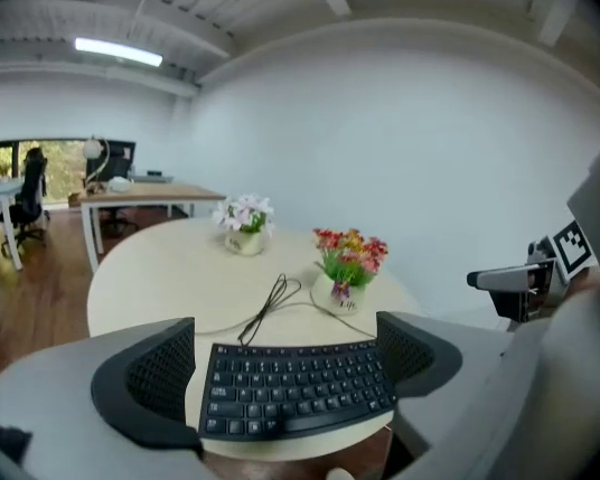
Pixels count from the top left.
What is the depth value of the whole keyboard at (296, 389)? Tell me briefly. Not visible? Then just say 'NOT_FOUND'. I'd estimate 0.18 metres.
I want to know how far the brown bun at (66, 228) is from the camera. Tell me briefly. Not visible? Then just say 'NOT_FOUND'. NOT_FOUND
